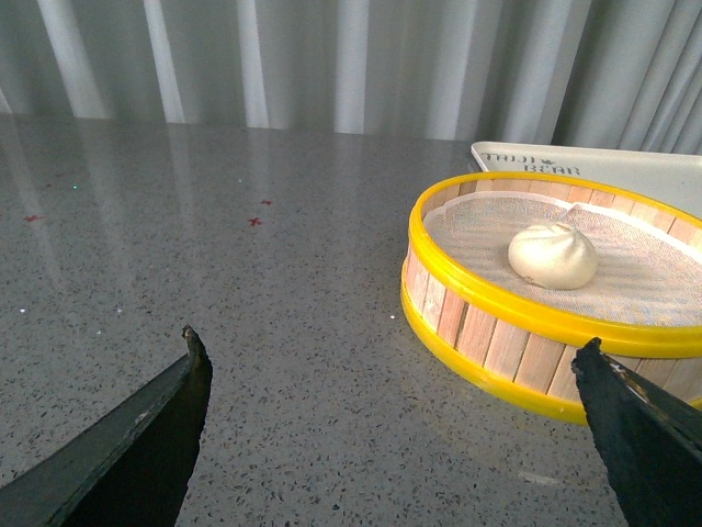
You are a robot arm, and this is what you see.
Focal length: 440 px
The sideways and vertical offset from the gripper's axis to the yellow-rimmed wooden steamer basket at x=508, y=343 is 7.5 cm right and 8.0 cm down.
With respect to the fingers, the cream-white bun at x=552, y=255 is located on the right.
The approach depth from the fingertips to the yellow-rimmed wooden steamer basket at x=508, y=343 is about 10.4 cm.
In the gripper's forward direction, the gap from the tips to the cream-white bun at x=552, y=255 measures 17.7 cm.
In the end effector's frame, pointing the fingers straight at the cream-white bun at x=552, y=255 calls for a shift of 12.5 cm right and 6.6 cm down.
